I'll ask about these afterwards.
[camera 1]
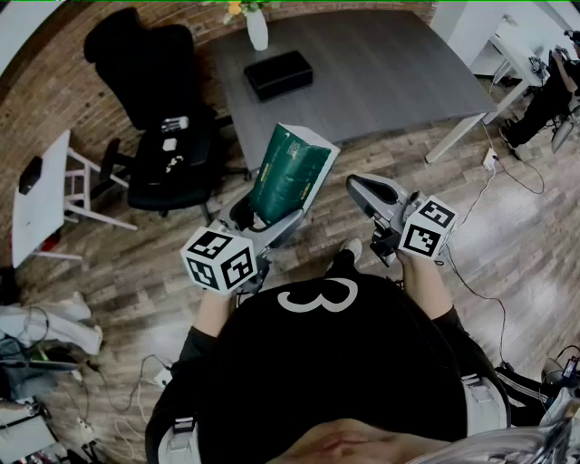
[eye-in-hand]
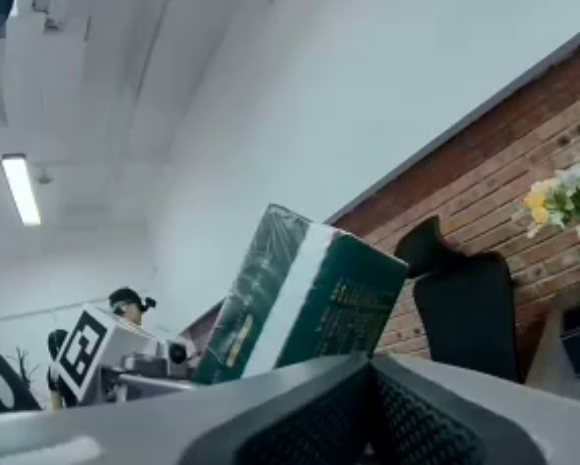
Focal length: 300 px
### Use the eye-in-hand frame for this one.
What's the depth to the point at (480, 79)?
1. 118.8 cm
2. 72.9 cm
2

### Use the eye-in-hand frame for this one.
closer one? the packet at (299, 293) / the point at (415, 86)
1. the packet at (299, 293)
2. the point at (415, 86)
1

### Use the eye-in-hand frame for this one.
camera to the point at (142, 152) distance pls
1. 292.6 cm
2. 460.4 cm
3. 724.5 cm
1

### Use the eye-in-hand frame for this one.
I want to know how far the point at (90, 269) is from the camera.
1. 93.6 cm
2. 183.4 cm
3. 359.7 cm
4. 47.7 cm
3

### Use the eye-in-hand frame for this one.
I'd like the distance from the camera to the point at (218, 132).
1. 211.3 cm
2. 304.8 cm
1

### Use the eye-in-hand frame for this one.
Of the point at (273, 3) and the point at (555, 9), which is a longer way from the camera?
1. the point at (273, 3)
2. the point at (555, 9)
1

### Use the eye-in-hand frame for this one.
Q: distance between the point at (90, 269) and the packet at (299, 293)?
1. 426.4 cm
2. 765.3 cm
1

